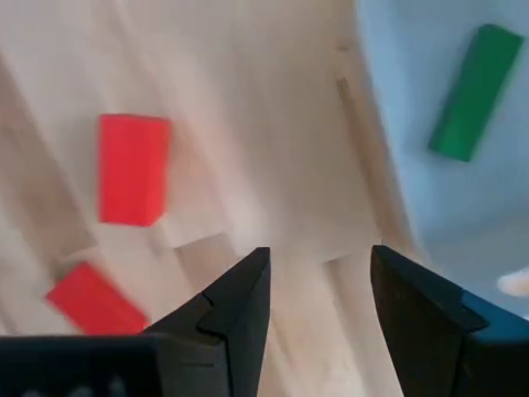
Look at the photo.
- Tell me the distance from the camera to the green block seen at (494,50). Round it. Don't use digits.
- Twenty centimetres
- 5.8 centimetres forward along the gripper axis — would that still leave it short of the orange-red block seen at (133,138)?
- Yes
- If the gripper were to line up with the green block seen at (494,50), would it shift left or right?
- Right
